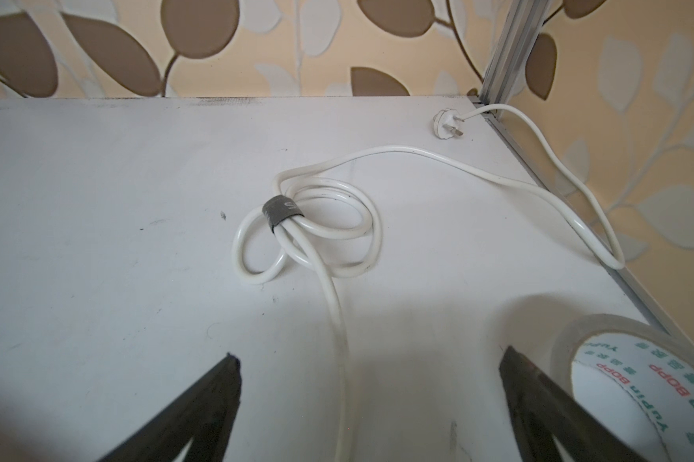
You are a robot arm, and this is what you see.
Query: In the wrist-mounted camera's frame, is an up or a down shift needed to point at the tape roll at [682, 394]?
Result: Down.
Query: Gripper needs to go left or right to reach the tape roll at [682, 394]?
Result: Right.
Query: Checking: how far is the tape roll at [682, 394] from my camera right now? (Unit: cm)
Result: 13.5 centimeters.
